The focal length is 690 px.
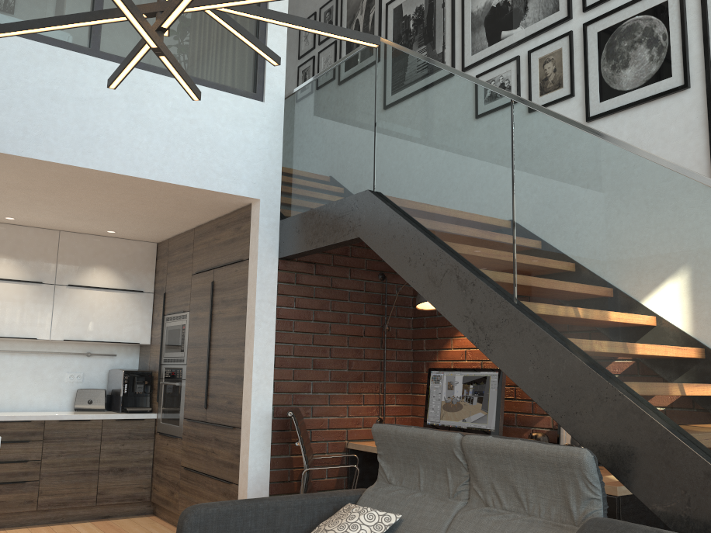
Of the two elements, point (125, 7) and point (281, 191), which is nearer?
point (125, 7)

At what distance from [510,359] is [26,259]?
4449 mm

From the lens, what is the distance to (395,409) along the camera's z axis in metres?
5.18

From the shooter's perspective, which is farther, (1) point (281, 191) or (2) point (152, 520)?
(2) point (152, 520)

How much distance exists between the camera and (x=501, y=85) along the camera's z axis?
4827mm

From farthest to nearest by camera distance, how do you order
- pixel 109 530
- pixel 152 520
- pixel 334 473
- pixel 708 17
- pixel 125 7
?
pixel 152 520 → pixel 109 530 → pixel 334 473 → pixel 708 17 → pixel 125 7

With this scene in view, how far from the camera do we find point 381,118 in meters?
3.99

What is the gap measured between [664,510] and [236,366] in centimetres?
307

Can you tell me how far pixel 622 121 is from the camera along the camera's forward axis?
13.2 feet

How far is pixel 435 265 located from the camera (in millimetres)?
3395

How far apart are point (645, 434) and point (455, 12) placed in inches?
154

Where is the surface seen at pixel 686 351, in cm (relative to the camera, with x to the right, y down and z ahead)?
(112, 29, 235)

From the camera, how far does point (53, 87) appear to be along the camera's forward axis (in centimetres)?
402

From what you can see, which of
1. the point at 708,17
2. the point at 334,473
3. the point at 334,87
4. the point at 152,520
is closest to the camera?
the point at 708,17

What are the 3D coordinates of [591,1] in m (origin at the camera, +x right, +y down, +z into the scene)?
(1.45, -1.63, 4.27)

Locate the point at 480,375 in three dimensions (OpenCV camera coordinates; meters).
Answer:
(0.81, 0.72, 4.51)

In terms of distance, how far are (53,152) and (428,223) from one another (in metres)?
2.21

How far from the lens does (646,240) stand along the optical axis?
2.52m

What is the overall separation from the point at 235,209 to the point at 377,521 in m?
2.74

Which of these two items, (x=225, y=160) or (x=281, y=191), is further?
(x=281, y=191)

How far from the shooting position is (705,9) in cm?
365

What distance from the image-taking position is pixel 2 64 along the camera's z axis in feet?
12.7

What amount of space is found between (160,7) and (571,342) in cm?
195
